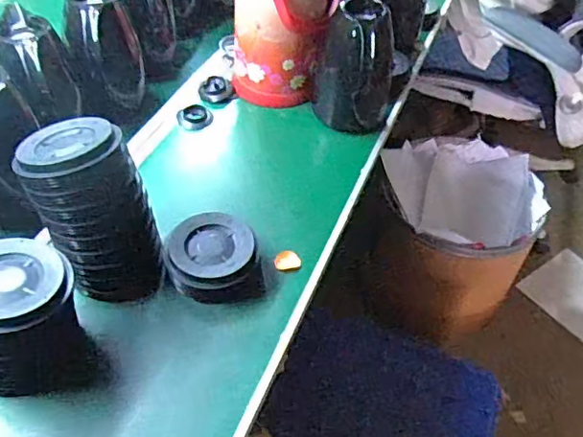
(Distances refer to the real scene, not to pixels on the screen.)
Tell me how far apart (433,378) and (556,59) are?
2.625 ft

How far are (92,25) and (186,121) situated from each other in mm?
212

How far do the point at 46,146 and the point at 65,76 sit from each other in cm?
21.3

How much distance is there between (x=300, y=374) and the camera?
100.9cm

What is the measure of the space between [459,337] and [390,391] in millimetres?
328

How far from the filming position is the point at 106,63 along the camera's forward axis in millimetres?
889

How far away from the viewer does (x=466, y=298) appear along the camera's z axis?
4.511 feet

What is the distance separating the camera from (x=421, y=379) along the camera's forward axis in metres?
1.10

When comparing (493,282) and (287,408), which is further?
(493,282)

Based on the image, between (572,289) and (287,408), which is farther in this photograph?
(572,289)

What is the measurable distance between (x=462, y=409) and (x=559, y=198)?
1173 millimetres

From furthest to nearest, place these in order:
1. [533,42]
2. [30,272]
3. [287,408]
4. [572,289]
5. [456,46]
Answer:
[572,289] > [456,46] > [533,42] > [287,408] > [30,272]

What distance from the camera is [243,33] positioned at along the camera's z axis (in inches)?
38.48

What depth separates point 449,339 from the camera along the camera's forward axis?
1308 mm

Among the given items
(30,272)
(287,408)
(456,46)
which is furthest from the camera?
(456,46)

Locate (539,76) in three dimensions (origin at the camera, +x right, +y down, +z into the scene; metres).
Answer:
(0.681, -0.391, 1.566)

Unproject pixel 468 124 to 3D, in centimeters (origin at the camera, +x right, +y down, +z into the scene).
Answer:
(52.1, -27.8, 167.9)

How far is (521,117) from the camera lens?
5.358ft

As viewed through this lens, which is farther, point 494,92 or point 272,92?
point 494,92

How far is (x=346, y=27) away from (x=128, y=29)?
1.170 feet

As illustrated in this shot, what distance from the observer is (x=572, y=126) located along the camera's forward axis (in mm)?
1461

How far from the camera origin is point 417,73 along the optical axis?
158.3 cm

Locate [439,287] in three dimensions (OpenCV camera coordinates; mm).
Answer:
(348, 161, 1337)
